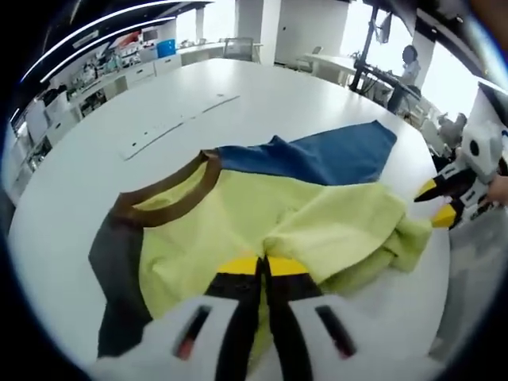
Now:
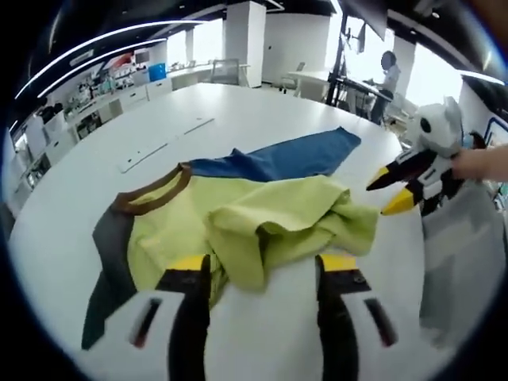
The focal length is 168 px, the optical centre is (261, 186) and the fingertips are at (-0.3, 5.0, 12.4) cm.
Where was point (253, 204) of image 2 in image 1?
[318, 218]
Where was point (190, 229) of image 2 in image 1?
[224, 249]
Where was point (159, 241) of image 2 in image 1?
[181, 267]
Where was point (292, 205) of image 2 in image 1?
[359, 220]
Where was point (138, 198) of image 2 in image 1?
[147, 199]
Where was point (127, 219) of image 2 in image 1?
[133, 231]
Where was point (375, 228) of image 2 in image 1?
[425, 247]
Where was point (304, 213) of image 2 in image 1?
[372, 232]
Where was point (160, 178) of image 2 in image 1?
[177, 172]
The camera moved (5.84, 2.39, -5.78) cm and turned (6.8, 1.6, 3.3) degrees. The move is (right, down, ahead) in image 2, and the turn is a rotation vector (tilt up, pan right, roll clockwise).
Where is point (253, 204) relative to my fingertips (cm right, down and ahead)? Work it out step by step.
Same point in image 1: (318, 218)
Lens distortion: small
With the camera's turn undone = (318, 218) rotated by (-6.8, -1.6, -3.3) degrees = (317, 236)
Disparity in x = 317 - 253 = 64 px
Pixels from centre = 317 - 261 = 56 px
Depth = (focal length * move right - pixels from centre * move ahead) / disparity = (168 * 5.84 - 56 * (-5.78)) / 64 = (981.12 - (-323.68)) / 64 = 1304.8 / 64 = 20.4 cm
Right of the camera = (x - centre x) * depth / focal length = (253 - 261) * 20.4 / 168 = -1.0 cm
Down from the camera = (y - centre y) * depth / focal length = (204 - 186) * 20.4 / 168 = 2.2 cm
From the fingertips = (right, down, depth) - fingertips = (-1.0, 2.2, 20.4) - (-0.3, 5.0, 12.4) = (-0.7, -2.8, 8.0) cm
Between the fingers? no
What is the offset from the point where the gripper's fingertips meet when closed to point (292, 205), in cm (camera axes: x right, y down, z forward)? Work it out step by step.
Same point in image 1: (359, 220)
Lens distortion: too large to triangulate
Depth ≈ 20.5 cm
Right of the camera = (x - centre x) * depth / focal length = (292 - 261) * 20.5 / 168 = 3.8 cm
Down from the camera = (y - centre y) * depth / focal length = (205 - 186) * 20.5 / 168 = 2.3 cm
From the fingertips = (right, down, depth) - fingertips = (3.8, 2.3, 20.5) - (-0.3, 5.0, 12.4) = (4.1, -2.7, 8.1) cm
Between the fingers? no
